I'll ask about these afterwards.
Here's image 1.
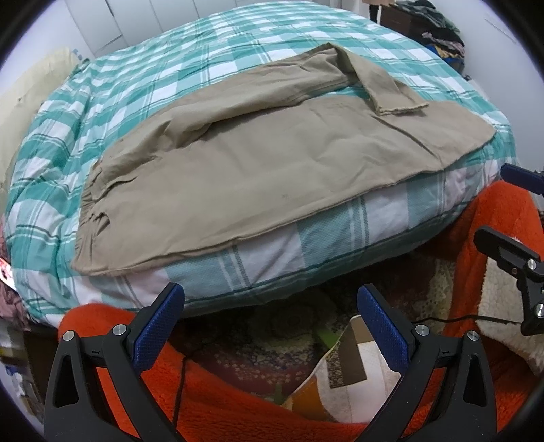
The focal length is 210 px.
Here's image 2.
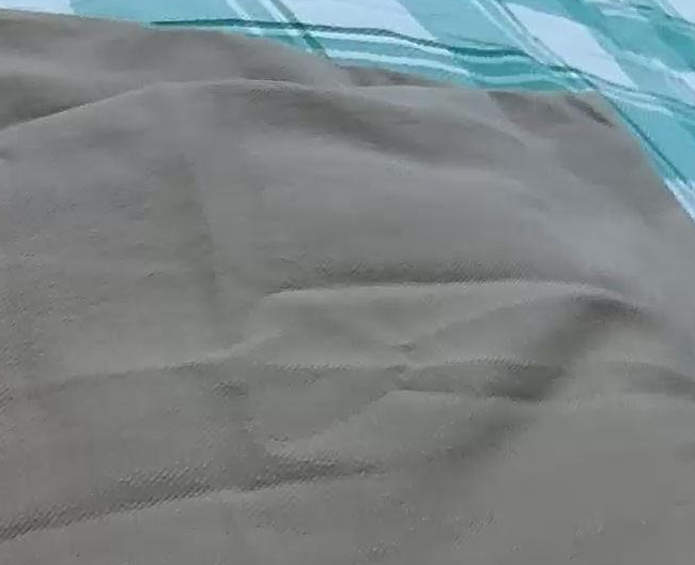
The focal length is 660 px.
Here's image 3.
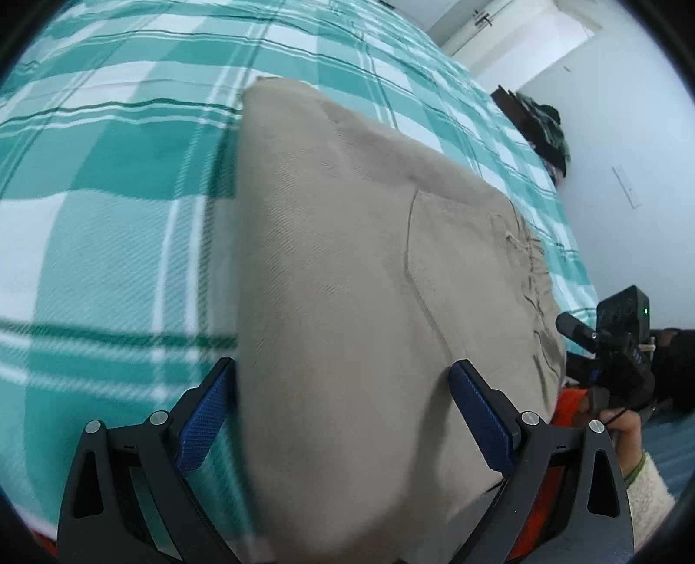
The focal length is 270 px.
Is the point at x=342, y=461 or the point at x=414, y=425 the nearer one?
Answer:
The point at x=342, y=461
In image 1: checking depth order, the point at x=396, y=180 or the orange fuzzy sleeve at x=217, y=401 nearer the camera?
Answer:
The orange fuzzy sleeve at x=217, y=401
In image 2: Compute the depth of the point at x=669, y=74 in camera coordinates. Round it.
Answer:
Approx. 47 cm
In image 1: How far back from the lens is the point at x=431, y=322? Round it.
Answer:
Approx. 53 cm
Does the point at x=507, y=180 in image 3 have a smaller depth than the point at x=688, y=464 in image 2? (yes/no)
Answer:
No
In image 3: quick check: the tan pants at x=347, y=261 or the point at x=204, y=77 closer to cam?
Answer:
The tan pants at x=347, y=261
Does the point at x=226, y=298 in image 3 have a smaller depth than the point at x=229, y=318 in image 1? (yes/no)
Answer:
Yes
